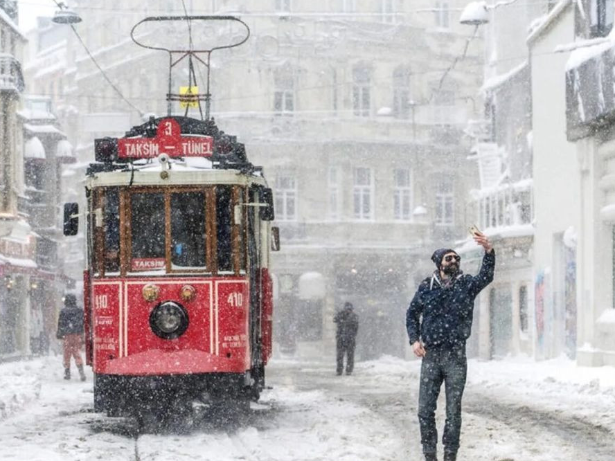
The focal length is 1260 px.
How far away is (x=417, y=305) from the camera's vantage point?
9.99m

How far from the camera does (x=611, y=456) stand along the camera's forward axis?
35.7ft

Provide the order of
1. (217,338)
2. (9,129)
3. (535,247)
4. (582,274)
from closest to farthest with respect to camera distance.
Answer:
(217,338) < (582,274) < (535,247) < (9,129)

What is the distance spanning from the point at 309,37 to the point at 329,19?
3.81ft

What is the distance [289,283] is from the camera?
1955 inches

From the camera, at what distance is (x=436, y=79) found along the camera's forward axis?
53365 mm

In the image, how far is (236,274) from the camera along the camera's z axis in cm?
1398

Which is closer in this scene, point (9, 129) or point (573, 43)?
point (573, 43)

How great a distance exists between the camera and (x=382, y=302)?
168 feet

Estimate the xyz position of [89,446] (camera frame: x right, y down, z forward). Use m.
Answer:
(-2.15, 2.13, 12.47)

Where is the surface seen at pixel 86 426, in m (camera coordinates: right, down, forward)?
(-2.60, 2.31, 14.82)

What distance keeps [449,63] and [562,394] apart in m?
37.1

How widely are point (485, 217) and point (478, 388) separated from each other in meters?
15.4

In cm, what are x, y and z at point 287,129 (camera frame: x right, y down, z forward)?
(-78, -400, 5007)

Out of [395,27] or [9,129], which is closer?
[9,129]

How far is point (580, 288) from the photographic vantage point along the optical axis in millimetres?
23839

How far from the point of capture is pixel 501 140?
3799cm

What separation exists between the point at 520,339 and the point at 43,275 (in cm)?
1952

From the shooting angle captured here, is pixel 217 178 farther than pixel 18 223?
No

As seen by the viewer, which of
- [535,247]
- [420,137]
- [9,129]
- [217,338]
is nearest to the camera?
[217,338]

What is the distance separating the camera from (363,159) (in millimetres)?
50455

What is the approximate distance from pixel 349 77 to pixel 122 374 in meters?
38.9

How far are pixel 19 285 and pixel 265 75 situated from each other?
14.0 m
